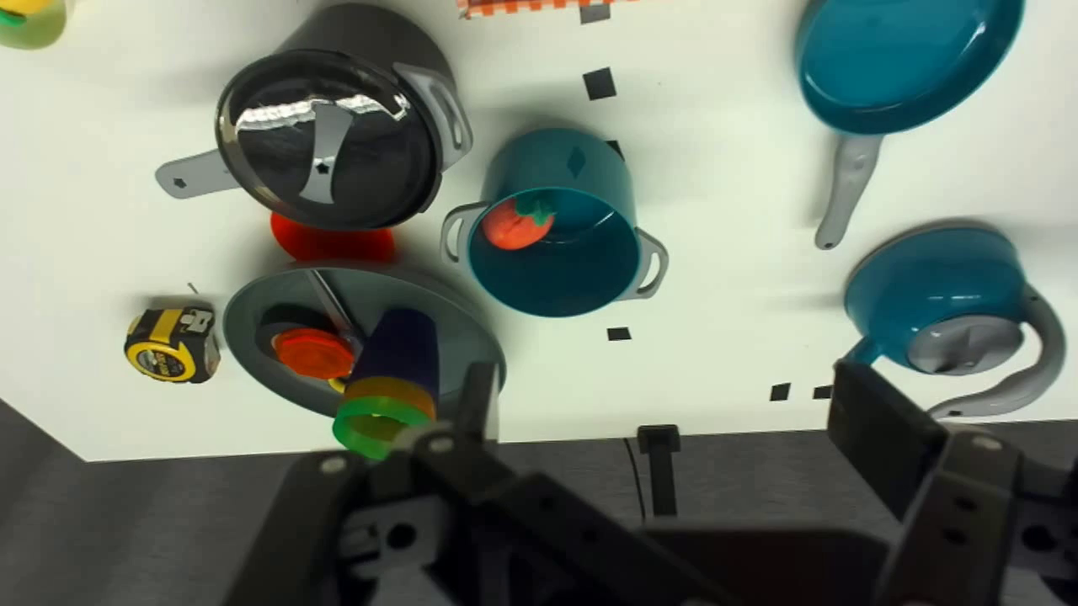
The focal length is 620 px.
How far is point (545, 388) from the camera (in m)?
0.65
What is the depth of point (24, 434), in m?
1.21
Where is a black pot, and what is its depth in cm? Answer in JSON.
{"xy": [342, 120], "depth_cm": 32.1}
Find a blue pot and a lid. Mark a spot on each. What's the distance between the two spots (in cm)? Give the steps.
Blue pot: pixel (578, 272), depth ≈ 45.7 cm
Lid: pixel (331, 152), depth ≈ 33.5 cm
Offset across the image ≈ 15.3 cm
Depth offset = 45.7 - 33.5 = 12.2 cm
Distance = √(offset across the image² + depth offset²) = √(15.3² + 12.2²) = 19.6 cm
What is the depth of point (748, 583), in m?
0.08
